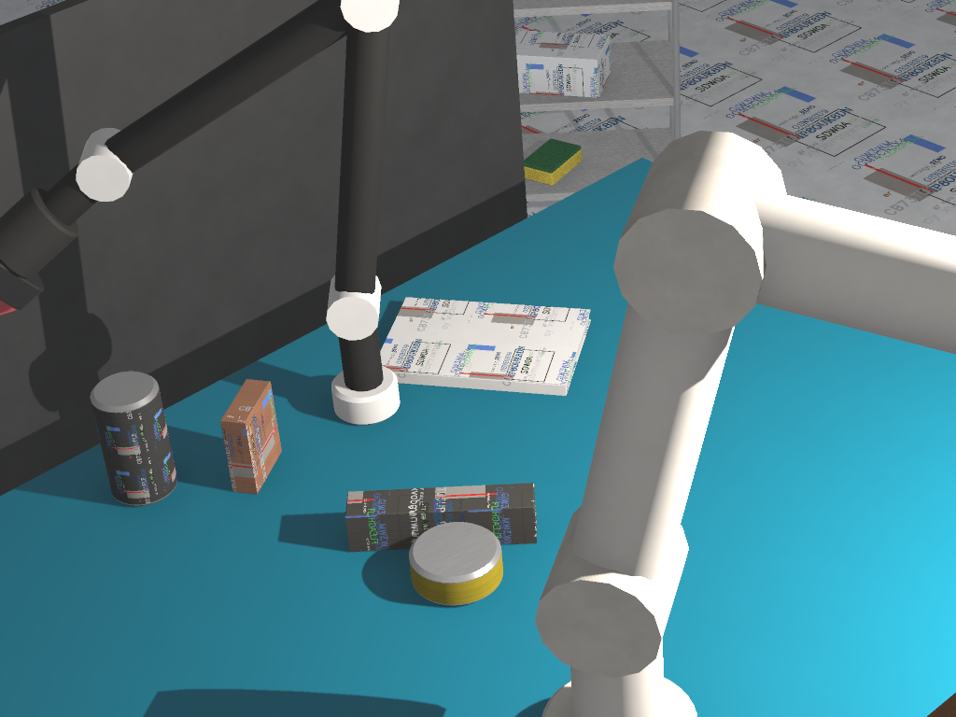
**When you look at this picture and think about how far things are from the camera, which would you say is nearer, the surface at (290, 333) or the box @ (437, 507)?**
the box @ (437, 507)

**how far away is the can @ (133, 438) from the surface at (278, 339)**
61 cm

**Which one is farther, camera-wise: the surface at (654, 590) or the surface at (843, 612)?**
the surface at (843, 612)

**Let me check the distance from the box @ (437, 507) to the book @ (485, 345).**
31 cm

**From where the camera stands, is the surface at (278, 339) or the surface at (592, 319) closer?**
the surface at (592, 319)

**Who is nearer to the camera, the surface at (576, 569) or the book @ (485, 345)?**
the surface at (576, 569)

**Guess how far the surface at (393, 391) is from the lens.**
201 cm

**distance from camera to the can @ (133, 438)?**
188 cm

